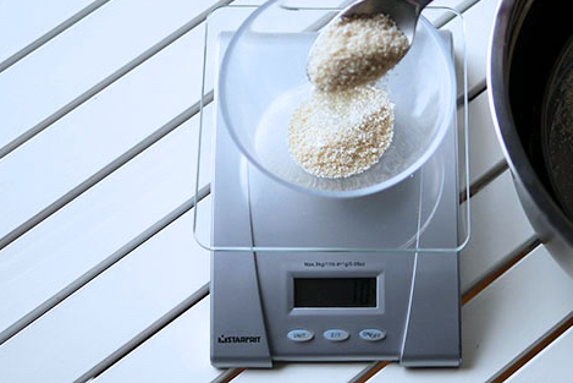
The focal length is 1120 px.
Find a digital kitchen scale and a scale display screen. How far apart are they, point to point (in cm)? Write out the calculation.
Digital kitchen scale: pixel (330, 240), depth ≈ 62.0 cm
Scale display screen: pixel (335, 293), depth ≈ 62.4 cm
Offset across the image ≈ 3.0 cm
Depth offset = 62.4 - 62.0 = 0.4 cm
Straight-line distance = sqrt(offset across the image^2 + depth offset^2) = sqrt(3.0^2 + 0.4^2) = 3.0 cm
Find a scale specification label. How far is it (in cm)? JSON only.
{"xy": [334, 263], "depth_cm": 62.1}
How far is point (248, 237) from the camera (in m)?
0.62
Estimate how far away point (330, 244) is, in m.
0.62
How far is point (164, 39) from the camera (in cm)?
67.9
